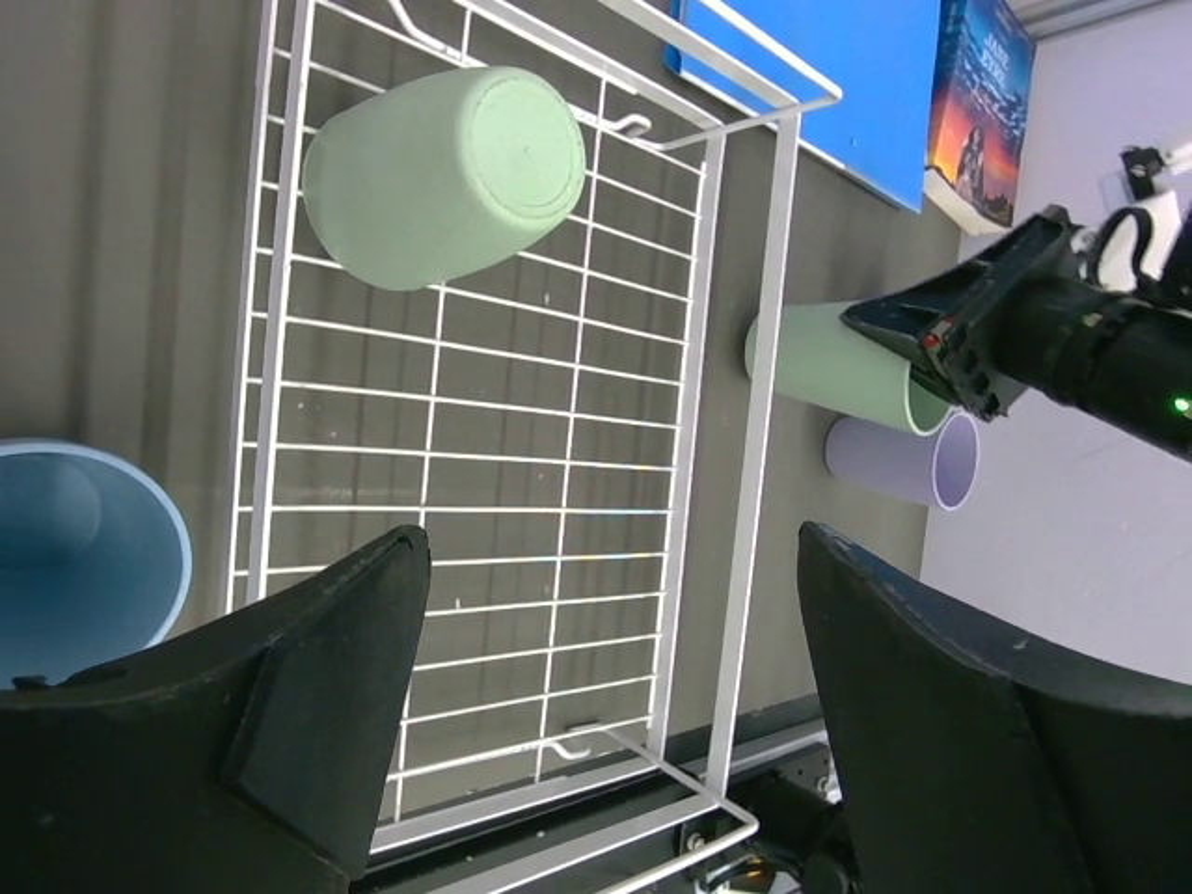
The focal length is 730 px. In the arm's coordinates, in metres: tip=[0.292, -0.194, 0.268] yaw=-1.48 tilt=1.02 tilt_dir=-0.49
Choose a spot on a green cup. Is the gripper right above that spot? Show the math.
Green cup: pixel (447, 177)
Spot straight below the gripper: (258, 461)
Offset right in the image ≈ 0.021 m
Offset up in the image ≈ 0.101 m
Image right, in the arm's axes = (cos(yaw), sin(yaw)) = (cos(-1.48), sin(-1.48)) = (0.091, -0.996)
Image up, in the arm's axes = (-sin(yaw), cos(yaw)) = (0.996, 0.091)
Move = offset right × image right + offset up × image up = 0.021 × (0.091, -0.996) + 0.101 × (0.996, 0.091) = (0.103, -0.012) m
Goal = tip + move = (0.292, -0.194) + (0.103, -0.012) = (0.395, -0.206) m
Length of the move = √(0.103² + (-0.012)²) = 0.104 m
Lined up (within 0.02 m)? 0.104 ≥ 0.02, so no
